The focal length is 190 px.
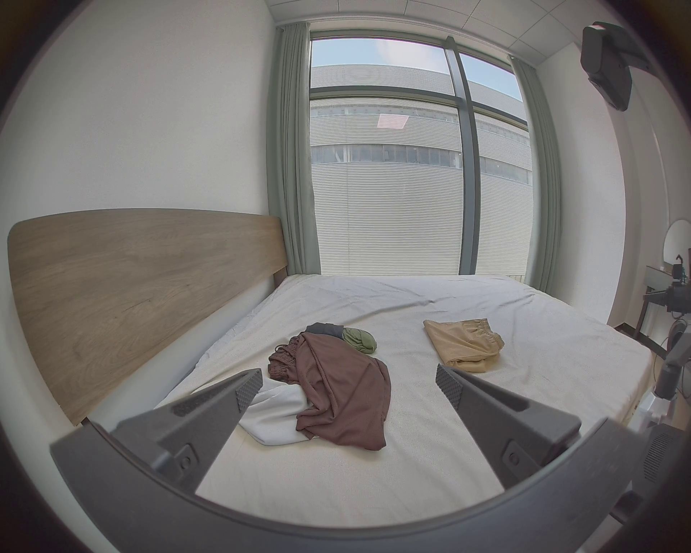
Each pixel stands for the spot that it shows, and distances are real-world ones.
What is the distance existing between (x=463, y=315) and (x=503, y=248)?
1.256m

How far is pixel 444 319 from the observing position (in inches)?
29.46

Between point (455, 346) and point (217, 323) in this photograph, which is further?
point (217, 323)

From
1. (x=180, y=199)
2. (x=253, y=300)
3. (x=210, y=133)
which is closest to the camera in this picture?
(x=180, y=199)

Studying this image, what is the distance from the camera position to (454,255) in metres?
1.589

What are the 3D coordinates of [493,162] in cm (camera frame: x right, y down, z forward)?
(136.5, -106.0, 127.1)

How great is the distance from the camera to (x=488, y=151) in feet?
4.088

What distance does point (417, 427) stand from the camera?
1.026ft

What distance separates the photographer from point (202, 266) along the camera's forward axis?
0.576 m

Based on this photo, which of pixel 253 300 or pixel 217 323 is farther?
pixel 253 300

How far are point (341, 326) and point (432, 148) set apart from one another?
1680 millimetres

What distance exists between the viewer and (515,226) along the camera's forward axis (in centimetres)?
138.9

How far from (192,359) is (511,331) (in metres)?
1.225

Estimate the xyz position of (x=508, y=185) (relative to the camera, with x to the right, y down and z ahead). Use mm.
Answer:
(1547, -874, 1306)

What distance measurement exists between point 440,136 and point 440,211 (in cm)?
69.5

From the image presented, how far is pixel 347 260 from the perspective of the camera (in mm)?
1594

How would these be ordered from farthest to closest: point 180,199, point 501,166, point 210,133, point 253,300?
point 501,166 → point 253,300 → point 210,133 → point 180,199

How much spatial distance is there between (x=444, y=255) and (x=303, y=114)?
66.34 inches

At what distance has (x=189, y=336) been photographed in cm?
50.4

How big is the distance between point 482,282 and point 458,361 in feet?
3.547

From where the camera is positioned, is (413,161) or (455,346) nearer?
(455,346)

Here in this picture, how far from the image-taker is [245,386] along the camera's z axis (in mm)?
75

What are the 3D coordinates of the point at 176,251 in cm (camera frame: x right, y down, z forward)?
(-53.8, -8.1, 46.0)
